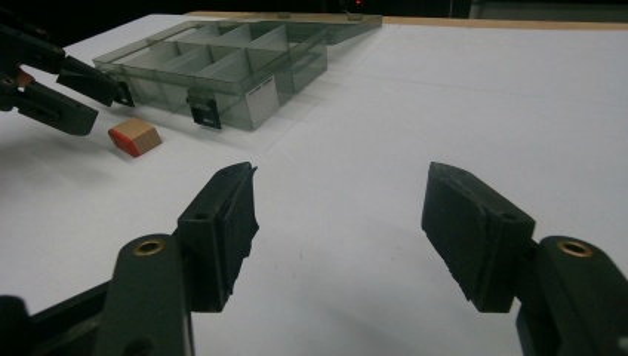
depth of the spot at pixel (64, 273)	17 cm
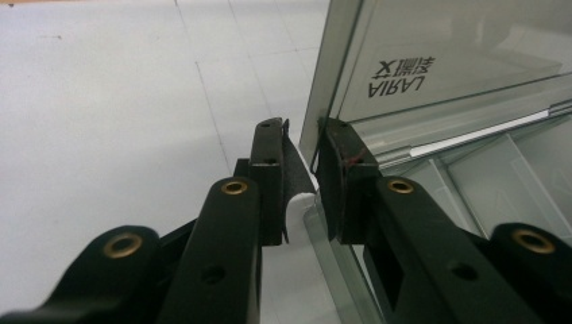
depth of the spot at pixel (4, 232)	11 cm
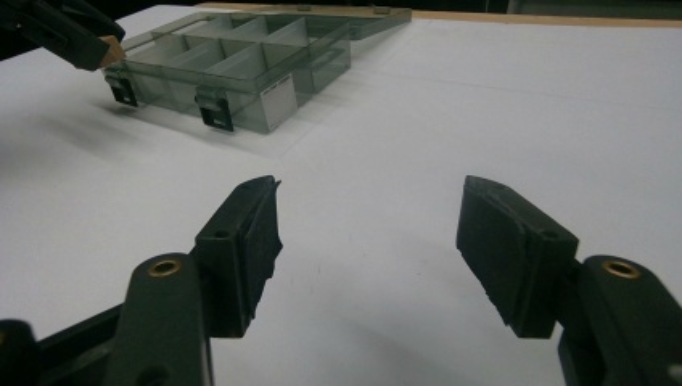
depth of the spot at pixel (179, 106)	28 cm
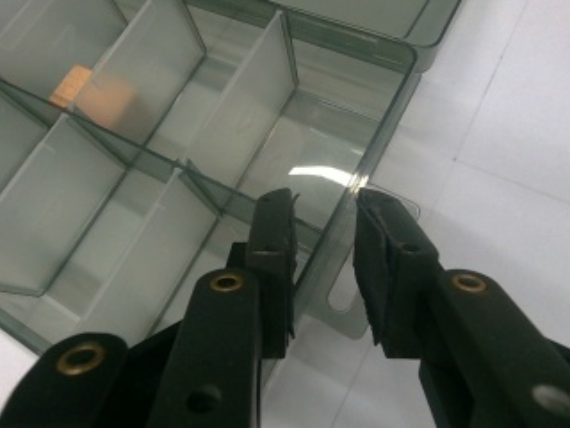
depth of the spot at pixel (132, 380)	6 cm
